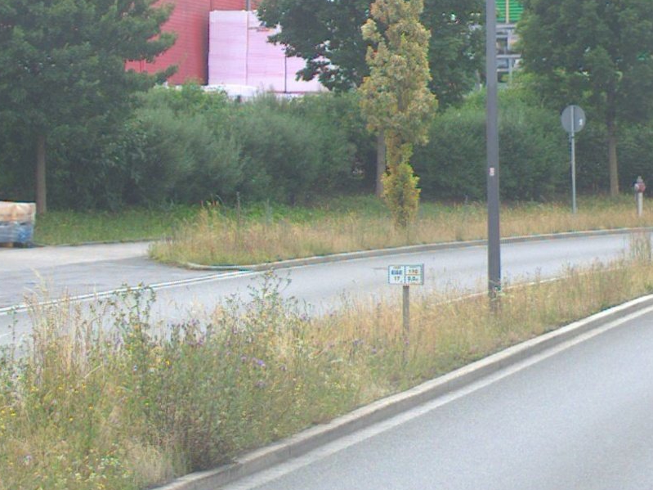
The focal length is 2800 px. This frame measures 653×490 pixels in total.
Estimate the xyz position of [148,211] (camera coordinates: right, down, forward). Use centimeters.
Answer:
(-376, -69, 5927)

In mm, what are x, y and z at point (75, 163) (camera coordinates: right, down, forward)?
(-5085, -1648, 56992)

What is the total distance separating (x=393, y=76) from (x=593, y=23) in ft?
34.5

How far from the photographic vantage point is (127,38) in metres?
54.6

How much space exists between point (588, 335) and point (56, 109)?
26.9 meters

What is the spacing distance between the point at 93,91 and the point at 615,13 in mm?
24055

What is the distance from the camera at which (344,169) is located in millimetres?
65876

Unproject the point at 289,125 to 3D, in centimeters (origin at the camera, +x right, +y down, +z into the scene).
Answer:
(-84, -271, 6410)

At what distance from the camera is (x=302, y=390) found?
18.5m

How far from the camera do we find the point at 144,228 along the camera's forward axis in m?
56.4

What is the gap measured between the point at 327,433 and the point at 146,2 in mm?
37534

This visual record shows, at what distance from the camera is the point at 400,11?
65.9 m

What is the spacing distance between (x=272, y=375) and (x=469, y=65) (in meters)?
49.4

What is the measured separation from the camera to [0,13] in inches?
2135

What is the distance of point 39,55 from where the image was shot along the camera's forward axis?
53.8 meters

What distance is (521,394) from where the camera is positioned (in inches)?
910

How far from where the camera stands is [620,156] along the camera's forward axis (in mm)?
79714
